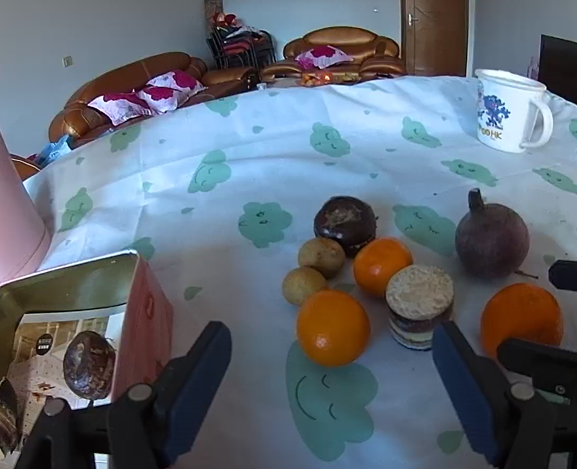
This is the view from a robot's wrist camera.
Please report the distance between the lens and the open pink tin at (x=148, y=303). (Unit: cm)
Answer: 16.5 cm
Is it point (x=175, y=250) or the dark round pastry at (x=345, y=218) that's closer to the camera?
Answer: the dark round pastry at (x=345, y=218)
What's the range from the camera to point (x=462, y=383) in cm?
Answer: 7.6 cm
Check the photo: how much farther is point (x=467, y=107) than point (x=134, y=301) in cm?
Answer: 25.2 cm
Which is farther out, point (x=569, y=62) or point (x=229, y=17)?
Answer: point (x=229, y=17)
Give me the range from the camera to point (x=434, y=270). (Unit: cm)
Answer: 15.2 cm
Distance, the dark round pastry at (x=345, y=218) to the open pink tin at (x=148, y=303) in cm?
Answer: 13.5 cm
